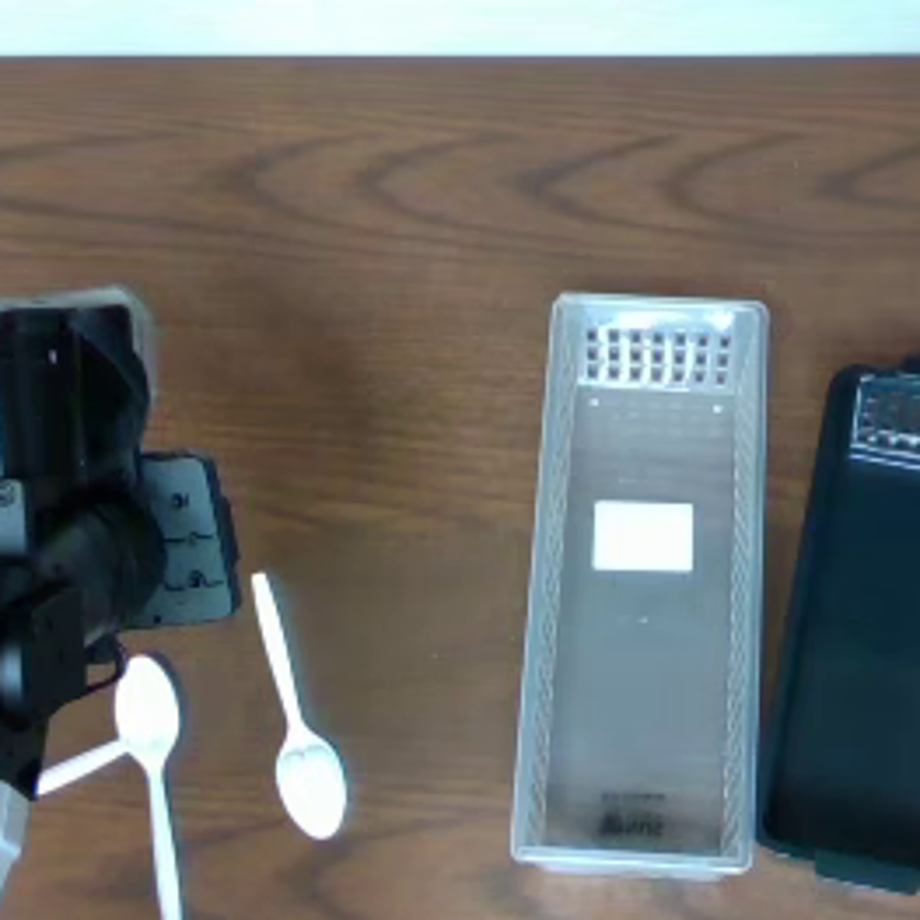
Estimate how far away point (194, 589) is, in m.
0.62
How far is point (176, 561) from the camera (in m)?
0.62
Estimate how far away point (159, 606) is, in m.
0.62
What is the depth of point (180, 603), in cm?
62.0
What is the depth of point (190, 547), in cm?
61.4
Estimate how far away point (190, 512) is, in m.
0.61
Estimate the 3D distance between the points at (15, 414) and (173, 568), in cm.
12.9
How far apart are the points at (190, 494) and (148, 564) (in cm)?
3.3
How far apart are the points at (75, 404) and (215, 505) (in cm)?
9.7
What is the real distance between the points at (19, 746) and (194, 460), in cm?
17.1
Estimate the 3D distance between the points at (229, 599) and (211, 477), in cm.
4.8
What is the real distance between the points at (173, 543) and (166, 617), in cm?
3.0
